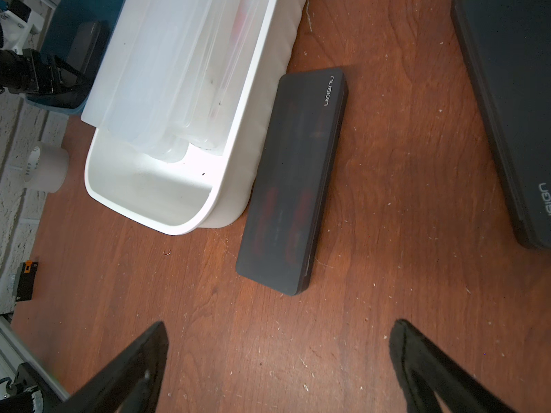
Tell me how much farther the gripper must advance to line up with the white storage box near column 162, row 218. 13.6 centimeters
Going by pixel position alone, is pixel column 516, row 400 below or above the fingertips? Below
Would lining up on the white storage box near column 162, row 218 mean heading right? No
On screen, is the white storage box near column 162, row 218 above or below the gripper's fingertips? Above
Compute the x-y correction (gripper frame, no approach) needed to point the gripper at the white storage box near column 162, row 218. 11.9 centimeters to the left / 2.8 centimeters down
